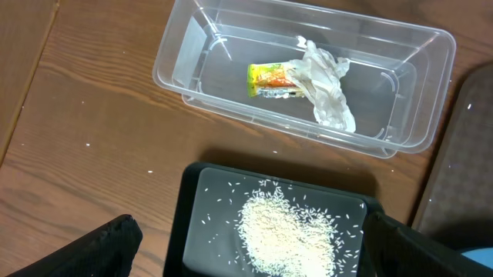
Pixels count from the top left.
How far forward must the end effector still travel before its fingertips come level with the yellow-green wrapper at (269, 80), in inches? 11.3 in.
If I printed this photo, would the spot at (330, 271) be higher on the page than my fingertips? No.
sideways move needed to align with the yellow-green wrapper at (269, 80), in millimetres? Estimate: 31 mm right.
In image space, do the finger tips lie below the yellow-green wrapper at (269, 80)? Yes.
